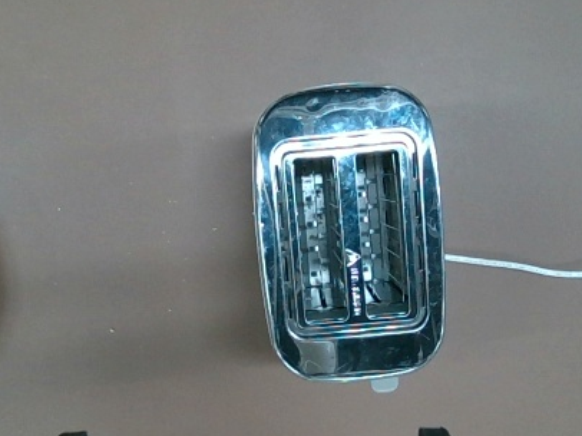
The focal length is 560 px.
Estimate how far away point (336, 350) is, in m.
0.47
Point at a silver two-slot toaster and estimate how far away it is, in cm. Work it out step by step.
Position in the image: (350, 238)
Edges: (343, 84), (355, 378)
Apparent size = √((355 - 343)² + (378 - 84)²) = 294 px
True size ≈ 24.6 cm
Depth = focal length · true size / apparent size = 560 · 24.6 / 294 = 46.9 cm
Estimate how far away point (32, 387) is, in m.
0.67
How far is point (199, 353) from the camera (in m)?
0.66
